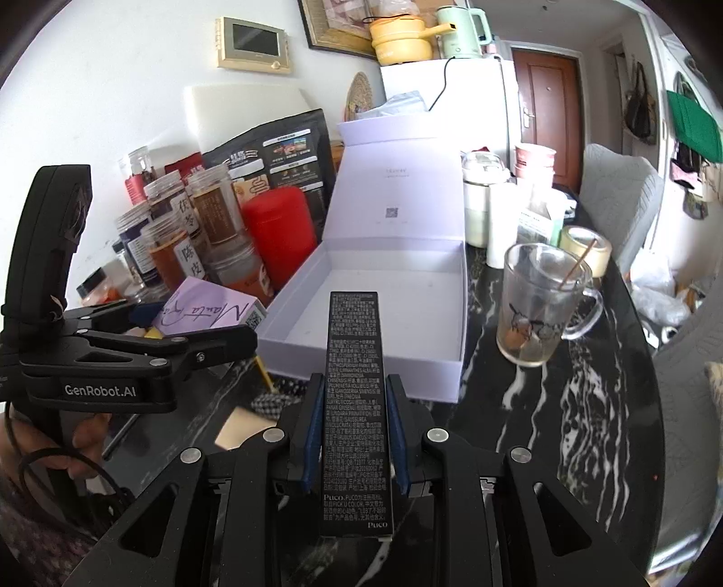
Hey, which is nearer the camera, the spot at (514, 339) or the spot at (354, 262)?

It looks like the spot at (514, 339) is nearer.

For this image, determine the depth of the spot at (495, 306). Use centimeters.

About 33.4cm from the camera.

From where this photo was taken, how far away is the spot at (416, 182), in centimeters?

40.9cm from the camera.

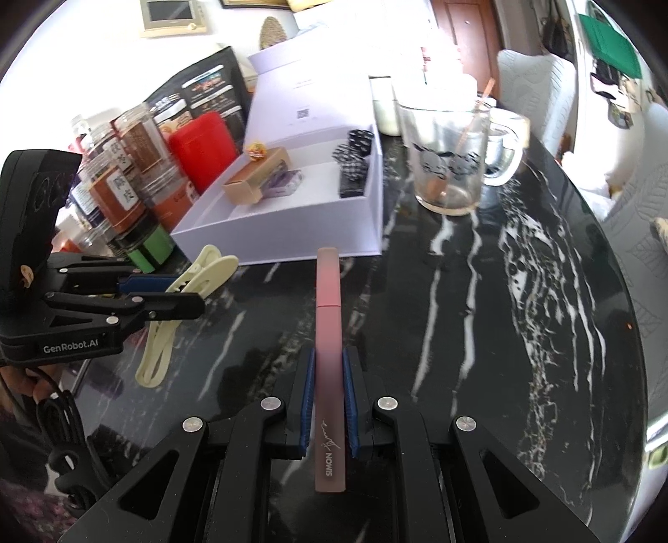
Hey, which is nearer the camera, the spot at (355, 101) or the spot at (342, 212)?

It looks like the spot at (342, 212) is nearer.

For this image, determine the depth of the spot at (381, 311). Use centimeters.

About 18.4cm from the camera.

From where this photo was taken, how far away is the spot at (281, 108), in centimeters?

36.1cm from the camera.

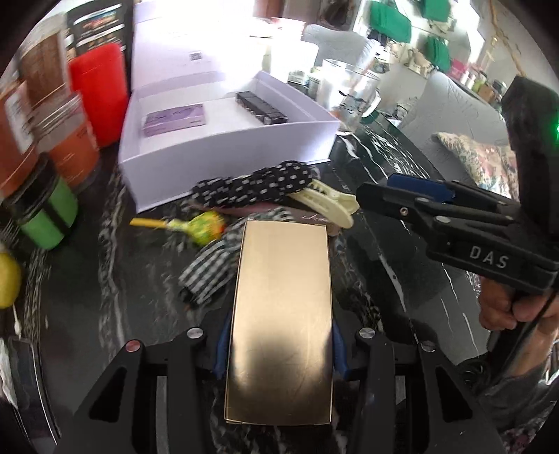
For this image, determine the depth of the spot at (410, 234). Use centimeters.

About 20.7cm from the camera.

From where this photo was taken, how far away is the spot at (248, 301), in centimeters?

8.9cm from the camera.

